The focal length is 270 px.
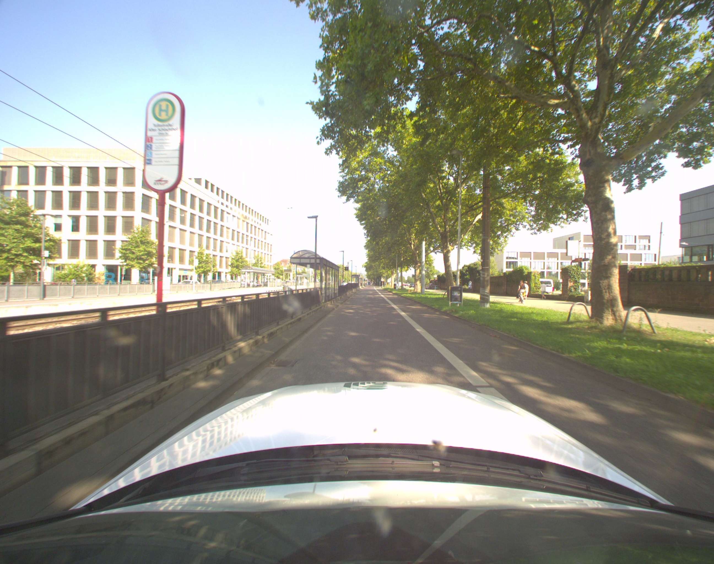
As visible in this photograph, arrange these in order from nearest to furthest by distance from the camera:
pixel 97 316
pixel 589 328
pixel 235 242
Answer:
1. pixel 589 328
2. pixel 97 316
3. pixel 235 242

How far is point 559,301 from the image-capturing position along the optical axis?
1997 cm

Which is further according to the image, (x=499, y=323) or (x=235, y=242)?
(x=235, y=242)

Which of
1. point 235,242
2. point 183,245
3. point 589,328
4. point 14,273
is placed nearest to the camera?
point 589,328

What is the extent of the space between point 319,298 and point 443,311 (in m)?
6.27

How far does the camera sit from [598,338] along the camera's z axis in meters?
6.42

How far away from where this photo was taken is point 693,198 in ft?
135

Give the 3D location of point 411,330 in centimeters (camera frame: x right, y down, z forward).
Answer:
(156, 155, 846)

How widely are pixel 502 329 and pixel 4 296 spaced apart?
21.8m

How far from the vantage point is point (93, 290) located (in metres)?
17.1

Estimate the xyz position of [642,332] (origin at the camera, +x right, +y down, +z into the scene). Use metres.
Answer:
(7.36, 1.34, 7.00)

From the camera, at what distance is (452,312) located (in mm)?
11922

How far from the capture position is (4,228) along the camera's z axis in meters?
21.1

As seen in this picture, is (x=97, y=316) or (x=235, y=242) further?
(x=235, y=242)

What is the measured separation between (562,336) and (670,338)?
2.70m

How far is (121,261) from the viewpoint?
33812 mm

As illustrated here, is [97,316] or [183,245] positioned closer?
[97,316]

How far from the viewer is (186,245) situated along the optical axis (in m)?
51.9

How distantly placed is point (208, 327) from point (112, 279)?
2169 inches

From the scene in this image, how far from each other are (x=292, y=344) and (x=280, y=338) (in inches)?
13.1

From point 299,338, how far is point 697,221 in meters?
63.6

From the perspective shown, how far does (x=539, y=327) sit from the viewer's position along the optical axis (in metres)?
7.98

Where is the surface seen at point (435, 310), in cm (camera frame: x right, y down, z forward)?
(388, 158, 1415)
